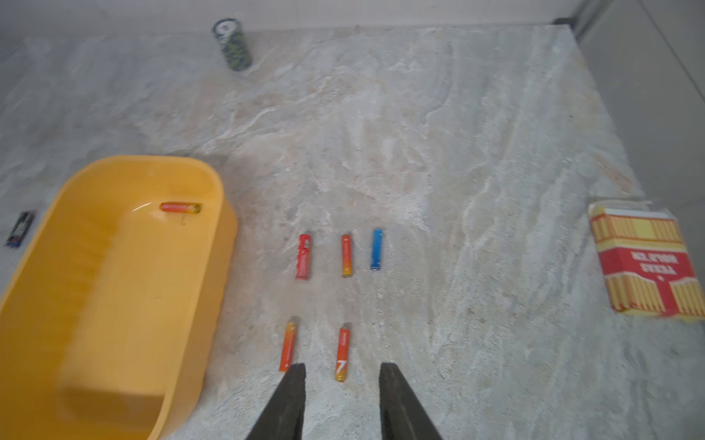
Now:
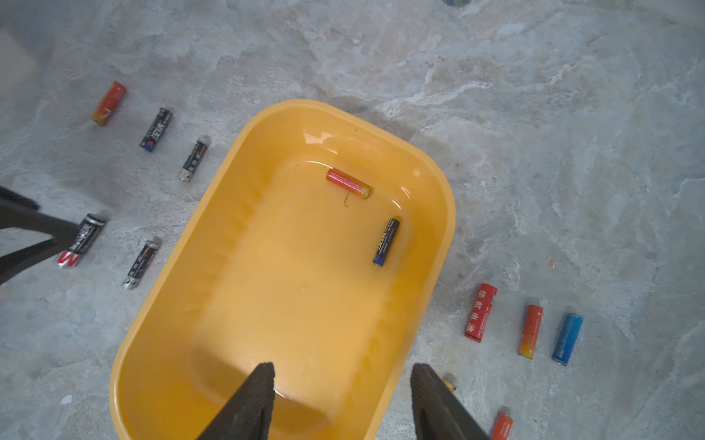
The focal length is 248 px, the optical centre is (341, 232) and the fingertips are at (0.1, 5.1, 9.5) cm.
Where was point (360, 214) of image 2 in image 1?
[194, 226]
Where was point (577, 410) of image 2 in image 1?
[404, 300]
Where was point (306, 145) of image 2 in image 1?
[137, 193]
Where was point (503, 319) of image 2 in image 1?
[327, 256]
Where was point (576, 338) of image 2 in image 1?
[383, 246]
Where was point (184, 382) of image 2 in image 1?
[55, 422]
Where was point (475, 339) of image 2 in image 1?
[304, 279]
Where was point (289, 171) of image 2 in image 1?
[130, 216]
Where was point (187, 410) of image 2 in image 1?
out of view
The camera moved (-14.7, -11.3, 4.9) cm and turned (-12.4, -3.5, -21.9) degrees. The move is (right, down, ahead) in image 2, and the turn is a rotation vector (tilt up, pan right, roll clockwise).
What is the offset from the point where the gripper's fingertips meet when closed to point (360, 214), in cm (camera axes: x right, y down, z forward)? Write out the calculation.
Match in image 1: (194, 226)
Lens distortion: small
With the camera's turn undone = (194, 226) rotated by (12.4, 3.5, 21.9) degrees = (230, 120)
Parallax in x = 230 - 360 = -130 px
Pixels from centre = 230 - 341 = -111 px
Depth = (focal length · move right - pixels from centre · move ahead) / parallax = (248 · (-14.7) - (-111) · 4.9) / (-130) = (-3645.6 - (-543.9)) / (-130) = -3101.7 / (-130) = 23.9 cm
Right of the camera = (x - centre x) · depth / focal length = (360 - 341) · 23.9 / 248 = 1.8 cm
Down from the camera = (y - centre y) · depth / focal length = (214 - 232) · 23.9 / 248 = -1.7 cm
From the fingertips = (right, down, depth) - fingertips = (1.8, -1.7, 23.9) - (0.1, 5.1, 9.5) = (1.7, -6.8, 14.4) cm
Is that point where the fingertips would close? no
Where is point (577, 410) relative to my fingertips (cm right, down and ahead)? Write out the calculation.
Match in image 1: (404, 300)
Lens distortion: small
With the camera's turn undone = (404, 300) rotated by (12.4, 3.5, 21.9) degrees = (398, 267)
Parallax in x = 398 - 577 = -179 px
Pixels from centre = 398 - 341 = 57 px
Depth = (focal length · move right - pixels from centre · move ahead) / parallax = (248 · (-14.7) - 57 · 4.9) / (-179) = (-3645.6 - 279.3) / (-179) = -3924.9 / (-179) = 21.9 cm
Right of the camera ≈ 21.0 cm
Down from the camera ≈ 14.7 cm
From the fingertips = (right, down, depth) - fingertips = (21.0, 14.7, 21.9) - (0.1, 5.1, 9.5) = (20.9, 9.6, 12.4) cm
Is that point where the fingertips would close? no
